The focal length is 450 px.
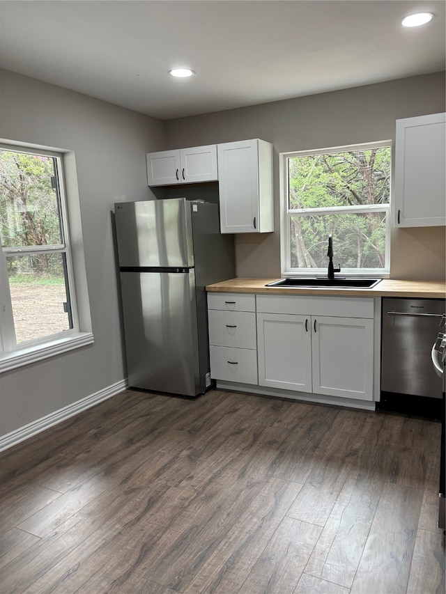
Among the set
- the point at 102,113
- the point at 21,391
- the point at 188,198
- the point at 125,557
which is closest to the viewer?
the point at 125,557

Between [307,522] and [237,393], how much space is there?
168 centimetres

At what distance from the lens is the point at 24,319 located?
313cm

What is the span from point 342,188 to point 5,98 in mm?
2571

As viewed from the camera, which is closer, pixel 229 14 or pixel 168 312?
pixel 229 14

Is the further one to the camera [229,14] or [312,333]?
[312,333]

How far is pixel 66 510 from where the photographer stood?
7.31ft

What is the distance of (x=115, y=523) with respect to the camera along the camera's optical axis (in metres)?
2.11

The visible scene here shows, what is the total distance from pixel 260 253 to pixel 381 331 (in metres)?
1.41

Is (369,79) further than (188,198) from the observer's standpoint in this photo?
No

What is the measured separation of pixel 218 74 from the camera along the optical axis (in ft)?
9.99

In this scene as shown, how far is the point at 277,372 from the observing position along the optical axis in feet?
11.5

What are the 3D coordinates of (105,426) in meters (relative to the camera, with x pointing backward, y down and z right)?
(-3.16, 0.92, -0.83)

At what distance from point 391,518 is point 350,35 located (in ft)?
8.26

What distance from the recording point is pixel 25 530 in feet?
6.82

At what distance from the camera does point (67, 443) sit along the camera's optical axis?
9.61 ft

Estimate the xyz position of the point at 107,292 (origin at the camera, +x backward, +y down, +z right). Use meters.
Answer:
(-3.71, -0.03, -0.96)

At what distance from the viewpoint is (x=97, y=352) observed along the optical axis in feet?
11.9

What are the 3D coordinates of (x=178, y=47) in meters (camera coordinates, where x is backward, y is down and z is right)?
(-2.54, -1.42, -0.26)

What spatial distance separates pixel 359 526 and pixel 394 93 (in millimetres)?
2995

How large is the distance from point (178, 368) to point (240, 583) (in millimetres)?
2035

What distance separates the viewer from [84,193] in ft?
11.3

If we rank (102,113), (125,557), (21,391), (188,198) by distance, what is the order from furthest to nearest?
(188,198)
(102,113)
(21,391)
(125,557)
